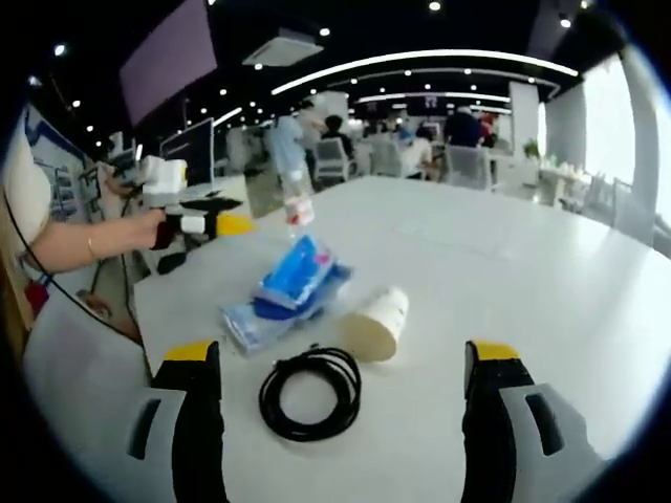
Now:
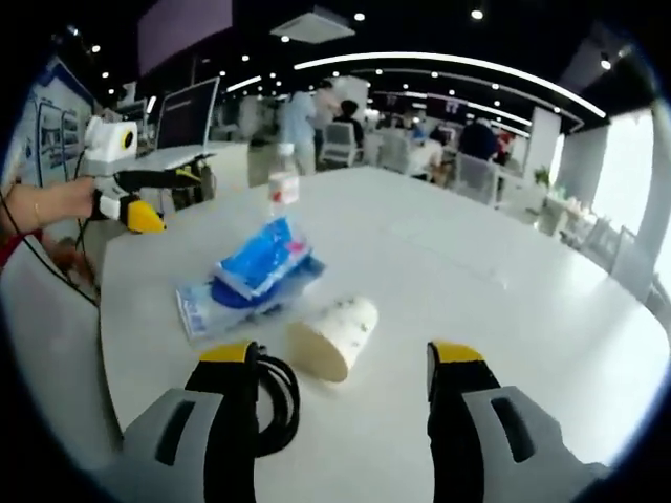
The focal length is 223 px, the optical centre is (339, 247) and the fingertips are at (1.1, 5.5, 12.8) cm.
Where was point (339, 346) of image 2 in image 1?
[389, 327]
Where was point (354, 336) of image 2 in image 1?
[396, 318]
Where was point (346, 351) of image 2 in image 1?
[394, 331]
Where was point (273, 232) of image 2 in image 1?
[300, 249]
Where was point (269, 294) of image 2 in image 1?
[310, 302]
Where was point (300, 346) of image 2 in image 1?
[355, 334]
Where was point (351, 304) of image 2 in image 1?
[387, 294]
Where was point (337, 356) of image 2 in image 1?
[388, 336]
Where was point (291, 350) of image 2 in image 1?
[346, 340]
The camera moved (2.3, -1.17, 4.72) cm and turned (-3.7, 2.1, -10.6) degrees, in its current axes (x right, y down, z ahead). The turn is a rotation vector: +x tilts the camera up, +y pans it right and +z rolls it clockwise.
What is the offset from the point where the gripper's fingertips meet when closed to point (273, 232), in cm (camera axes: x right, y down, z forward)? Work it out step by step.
In image 1: (300, 249)
Lens distortion: too large to triangulate
Estimated depth ≈ 32.9 cm
Right of the camera ≈ -10.2 cm
Down from the camera ≈ -2.3 cm
From the fingertips = (right, down, depth) - fingertips = (-10.2, -2.3, 32.9) - (1.1, 5.5, 12.8) = (-11.3, -7.8, 20.1) cm
Would closing now pinch that exact spot? no
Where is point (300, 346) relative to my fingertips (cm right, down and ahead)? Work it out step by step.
In image 1: (355, 334)
Lens distortion: too large to triangulate
Estimated depth ≈ 19.1 cm
Right of the camera ≈ -3.7 cm
Down from the camera ≈ 9.2 cm
From the fingertips = (right, down, depth) - fingertips = (-3.7, 9.2, 19.1) - (1.1, 5.5, 12.8) = (-4.8, 3.7, 6.3) cm
Would closing now pinch that exact spot? no
